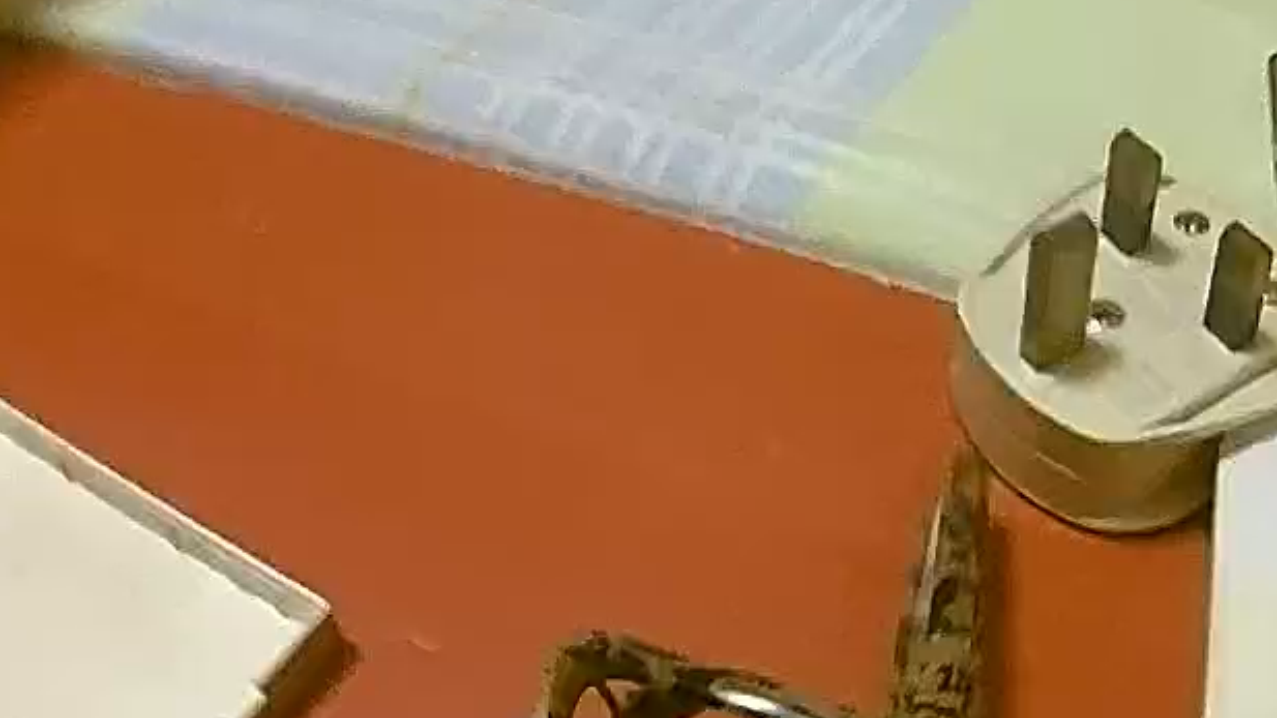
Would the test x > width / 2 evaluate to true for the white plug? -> Yes.
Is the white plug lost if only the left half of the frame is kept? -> Yes.
